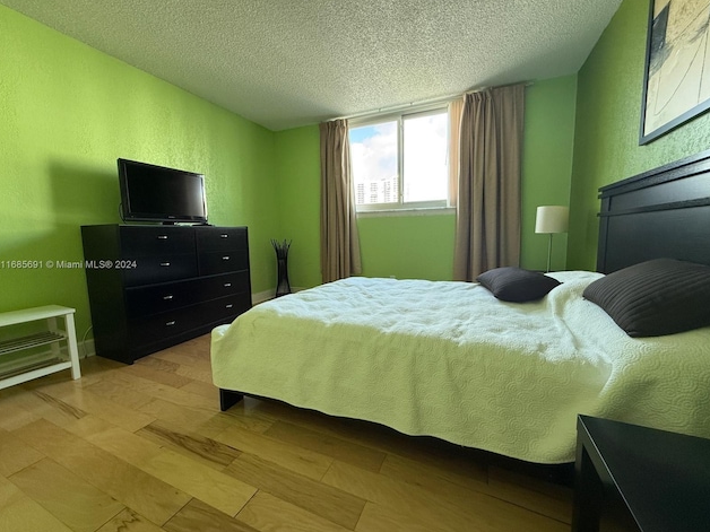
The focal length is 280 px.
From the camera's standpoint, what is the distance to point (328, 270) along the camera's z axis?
390 cm

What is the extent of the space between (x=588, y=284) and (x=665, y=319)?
1.98 ft

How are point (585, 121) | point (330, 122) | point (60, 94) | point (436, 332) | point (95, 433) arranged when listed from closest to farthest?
point (436, 332), point (95, 433), point (60, 94), point (585, 121), point (330, 122)

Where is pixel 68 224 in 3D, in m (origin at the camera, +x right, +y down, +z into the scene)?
(-2.15, -0.32, 2.13)

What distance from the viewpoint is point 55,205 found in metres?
2.06

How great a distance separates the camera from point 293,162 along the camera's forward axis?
4.03 metres

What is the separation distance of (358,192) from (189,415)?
306 cm

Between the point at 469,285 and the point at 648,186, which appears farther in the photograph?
the point at 469,285

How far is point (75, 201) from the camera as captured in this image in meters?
2.16

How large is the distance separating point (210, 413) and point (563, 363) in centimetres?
159

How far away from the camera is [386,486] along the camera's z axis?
41.3 inches

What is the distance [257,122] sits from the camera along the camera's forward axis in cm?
379

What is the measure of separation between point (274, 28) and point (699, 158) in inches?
98.9

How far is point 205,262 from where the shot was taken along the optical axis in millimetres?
2663

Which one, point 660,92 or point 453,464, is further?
point 660,92

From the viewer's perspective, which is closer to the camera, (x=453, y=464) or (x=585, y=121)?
(x=453, y=464)

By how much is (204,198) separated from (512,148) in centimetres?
321

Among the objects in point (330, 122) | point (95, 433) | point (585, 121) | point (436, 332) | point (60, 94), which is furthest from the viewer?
point (330, 122)

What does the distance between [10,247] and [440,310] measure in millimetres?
2758

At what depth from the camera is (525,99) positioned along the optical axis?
294 cm

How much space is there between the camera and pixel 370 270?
379cm

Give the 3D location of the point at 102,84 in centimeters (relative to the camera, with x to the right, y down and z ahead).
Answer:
(-204, -147, 228)

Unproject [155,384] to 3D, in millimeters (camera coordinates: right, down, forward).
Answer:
(-1252, 743, 1785)
